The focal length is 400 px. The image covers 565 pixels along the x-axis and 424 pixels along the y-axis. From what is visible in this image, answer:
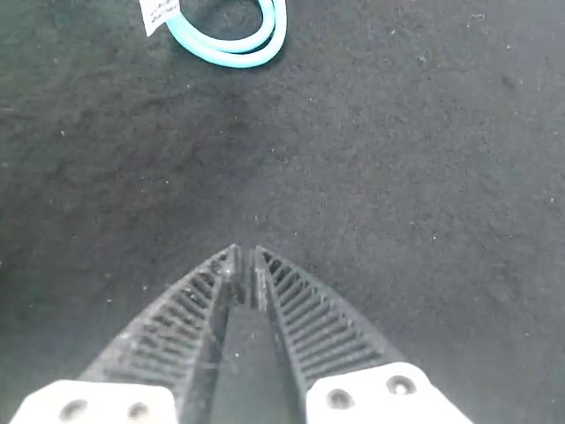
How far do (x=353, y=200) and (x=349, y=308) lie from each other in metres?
0.10

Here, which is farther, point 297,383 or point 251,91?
point 251,91

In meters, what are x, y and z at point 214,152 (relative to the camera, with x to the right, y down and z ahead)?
(-0.031, -0.027, 0.195)

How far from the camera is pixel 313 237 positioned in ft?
0.63

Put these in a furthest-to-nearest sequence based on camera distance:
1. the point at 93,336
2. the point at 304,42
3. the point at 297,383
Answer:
the point at 304,42 → the point at 93,336 → the point at 297,383

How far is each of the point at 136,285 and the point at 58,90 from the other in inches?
3.96

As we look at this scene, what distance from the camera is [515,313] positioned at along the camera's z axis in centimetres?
20.1

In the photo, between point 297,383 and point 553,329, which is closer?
point 297,383

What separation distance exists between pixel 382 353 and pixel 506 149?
180 mm

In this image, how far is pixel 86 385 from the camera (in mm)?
77

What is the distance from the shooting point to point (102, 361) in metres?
0.09

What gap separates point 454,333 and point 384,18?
0.17 m

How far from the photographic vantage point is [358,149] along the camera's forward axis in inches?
8.19

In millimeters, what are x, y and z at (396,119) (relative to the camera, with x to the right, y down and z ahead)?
(64, -48, 216)

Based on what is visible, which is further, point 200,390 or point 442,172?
point 442,172

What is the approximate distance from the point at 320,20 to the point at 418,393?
20.2 centimetres

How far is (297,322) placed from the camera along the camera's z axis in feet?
0.34

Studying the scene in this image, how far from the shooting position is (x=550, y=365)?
0.649ft

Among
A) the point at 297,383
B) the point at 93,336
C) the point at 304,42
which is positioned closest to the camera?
the point at 297,383

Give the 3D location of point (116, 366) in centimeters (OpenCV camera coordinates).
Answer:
(-3.4, 3.3, 8.5)

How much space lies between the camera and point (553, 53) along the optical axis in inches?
9.82

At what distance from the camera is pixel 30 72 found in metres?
0.19

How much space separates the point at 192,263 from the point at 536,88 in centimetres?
22.2
